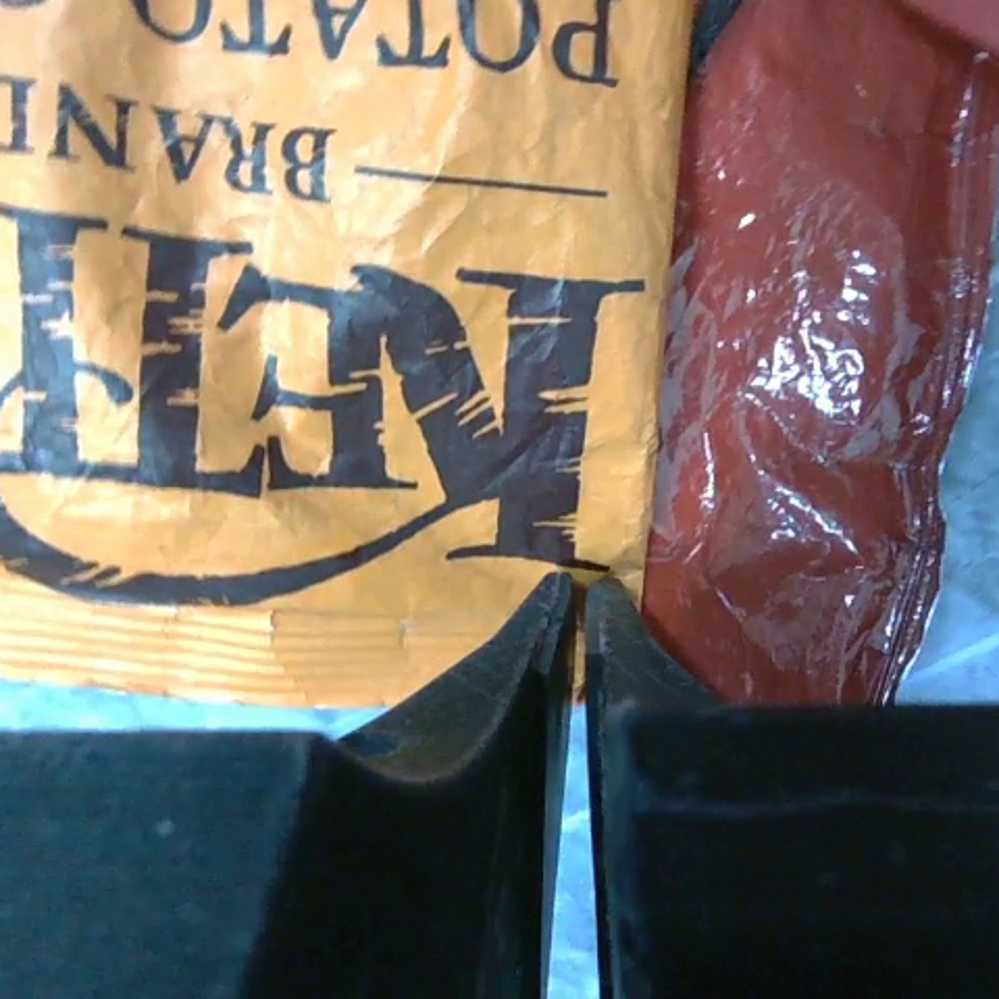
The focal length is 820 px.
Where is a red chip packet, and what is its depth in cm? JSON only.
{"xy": [843, 125], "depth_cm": 12.9}
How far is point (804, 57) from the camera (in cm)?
12.7
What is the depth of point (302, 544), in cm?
13.6
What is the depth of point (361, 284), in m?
0.125
